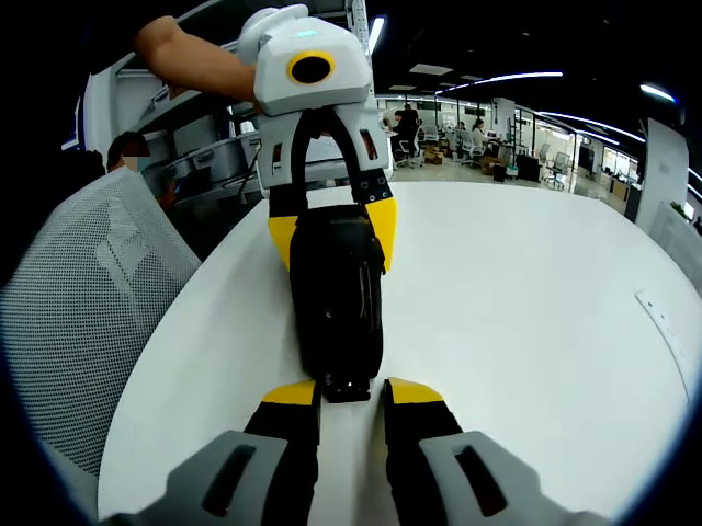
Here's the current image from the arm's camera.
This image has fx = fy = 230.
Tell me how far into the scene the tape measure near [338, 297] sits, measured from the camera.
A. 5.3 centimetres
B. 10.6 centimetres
B
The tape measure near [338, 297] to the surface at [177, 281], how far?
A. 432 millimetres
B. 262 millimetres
B
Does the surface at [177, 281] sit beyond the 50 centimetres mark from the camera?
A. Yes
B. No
B
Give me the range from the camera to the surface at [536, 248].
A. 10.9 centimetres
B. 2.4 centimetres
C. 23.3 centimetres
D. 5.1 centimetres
C
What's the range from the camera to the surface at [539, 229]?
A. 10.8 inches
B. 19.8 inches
A
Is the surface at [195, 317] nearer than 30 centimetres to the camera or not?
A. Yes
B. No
A
